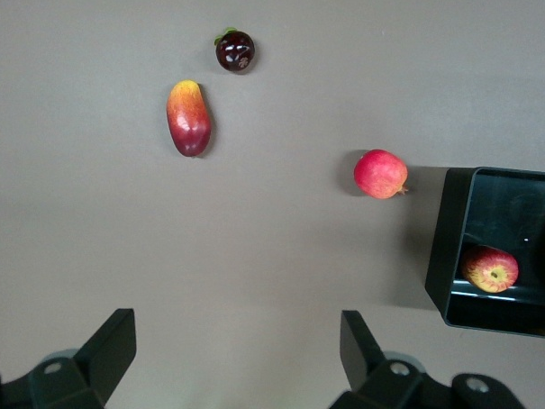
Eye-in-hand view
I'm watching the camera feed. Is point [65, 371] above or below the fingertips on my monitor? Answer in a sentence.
In the image, point [65, 371] is below the fingertips.
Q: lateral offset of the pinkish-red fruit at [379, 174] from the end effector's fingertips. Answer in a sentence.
That's 7.5 inches to the right.
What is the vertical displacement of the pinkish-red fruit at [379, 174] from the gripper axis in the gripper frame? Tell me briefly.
2.5 inches up in the tool frame.
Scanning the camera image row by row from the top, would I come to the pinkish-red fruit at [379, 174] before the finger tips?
Yes.
